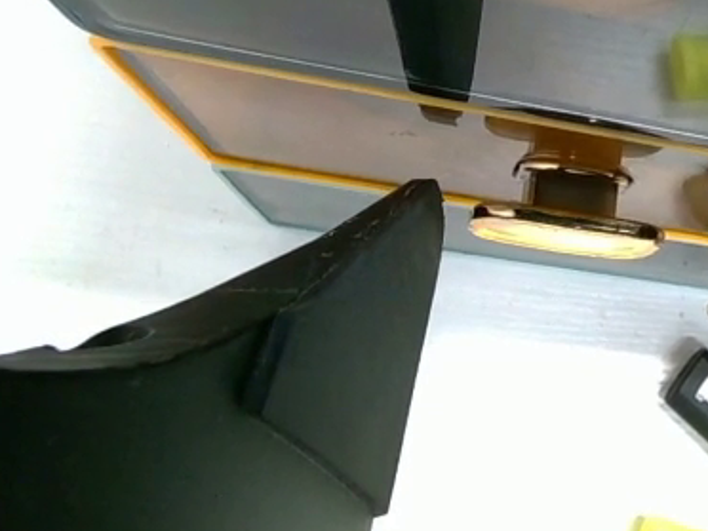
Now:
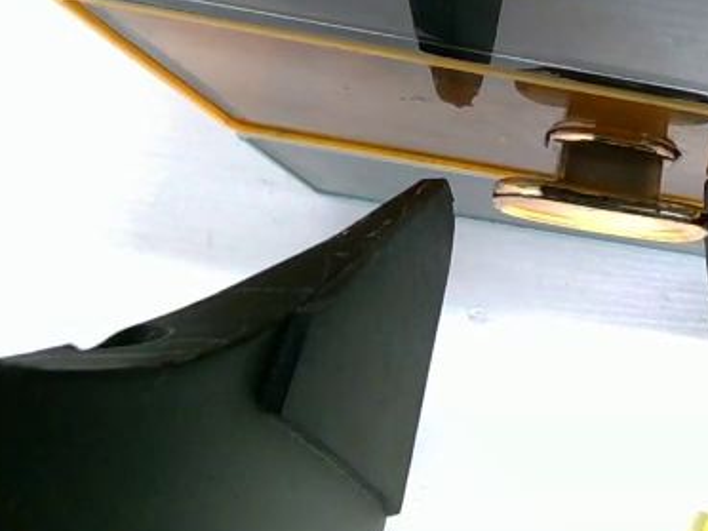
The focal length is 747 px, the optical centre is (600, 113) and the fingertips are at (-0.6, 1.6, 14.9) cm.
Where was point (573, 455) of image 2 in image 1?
[519, 467]
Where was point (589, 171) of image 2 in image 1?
[554, 197]
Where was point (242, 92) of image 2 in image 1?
[232, 128]
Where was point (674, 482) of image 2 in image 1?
[614, 489]
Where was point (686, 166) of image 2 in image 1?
[637, 191]
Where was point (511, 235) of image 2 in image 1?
[459, 261]
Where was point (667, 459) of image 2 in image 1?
[607, 468]
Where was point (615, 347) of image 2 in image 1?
[557, 363]
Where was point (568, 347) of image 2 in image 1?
[511, 364]
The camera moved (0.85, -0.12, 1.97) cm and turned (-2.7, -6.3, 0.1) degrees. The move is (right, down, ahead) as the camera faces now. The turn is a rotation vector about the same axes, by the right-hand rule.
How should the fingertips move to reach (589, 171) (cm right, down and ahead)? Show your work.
Same point in image 1: (554, 197)
Lens distortion: small
Corrected for the turn = (554, 197) rotated by (2.7, 6.3, -0.1) degrees = (636, 161)
Shift in x = 636 - 589 = 47 px
Pixels from centre = 636 - 600 = 36 px
Depth = (focal length * move right - pixels from centre * move ahead) / shift = (747 * 0.85 - 36 * 1.97) / 47 = (634.95 - 70.92) / 47 = 564.03 / 47 = 12.0 cm
Right of the camera = (x - centre x) * depth / focal length = (589 - 600) * 12.0 / 747 = -0.2 cm
Down from the camera = (y - centre y) * depth / focal length = (171 - 113) * 12.0 / 747 = 0.9 cm
From the fingertips = (right, down, depth) - fingertips = (-0.2, 0.9, 12.0) - (-0.6, 1.6, 14.9) = (0.4, -0.7, -2.9) cm
Between the fingers? no
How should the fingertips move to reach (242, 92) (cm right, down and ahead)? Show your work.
Same point in image 1: (232, 128)
Lens distortion: small
Corrected for the turn = (232, 128) rotated by (2.7, 6.3, -0.1) degrees = (329, 93)
Shift in x = 329 - 242 = 87 px
Pixels from centre = 329 - 600 = -271 px
Depth = (focal length * move right - pixels from centre * move ahead) / shift = (747 * 0.85 - (-271) * 1.97) / 87 = (634.95 - (-533.87)) / 87 = 1168.82 / 87 = 13.4 cm
Right of the camera = (x - centre x) * depth / focal length = (242 - 600) * 13.4 / 747 = -6.4 cm
Down from the camera = (y - centre y) * depth / focal length = (92 - 113) * 13.4 / 747 = -0.4 cm
From the fingertips = (right, down, depth) - fingertips = (-6.4, -0.4, 13.4) - (-0.6, 1.6, 14.9) = (-5.8, -2.0, -1.5) cm
Between the fingers? no
